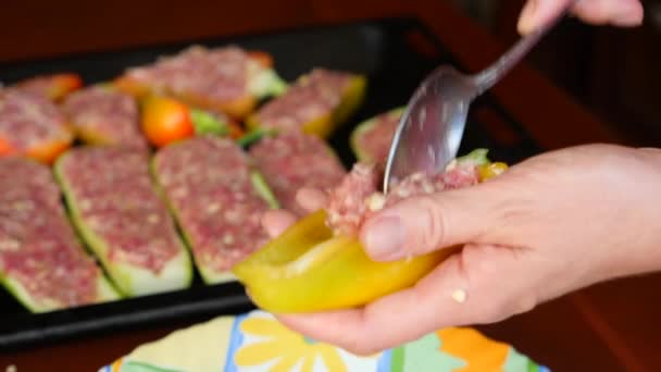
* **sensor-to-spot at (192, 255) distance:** 80.6 centimeters
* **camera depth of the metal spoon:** 61.0 centimeters
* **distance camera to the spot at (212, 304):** 70.5 centimeters
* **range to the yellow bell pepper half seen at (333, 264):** 55.7 centimeters
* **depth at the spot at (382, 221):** 51.6 centimeters
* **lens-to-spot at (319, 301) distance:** 56.4 centimeters
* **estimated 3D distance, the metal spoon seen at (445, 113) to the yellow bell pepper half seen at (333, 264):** 9.7 centimeters
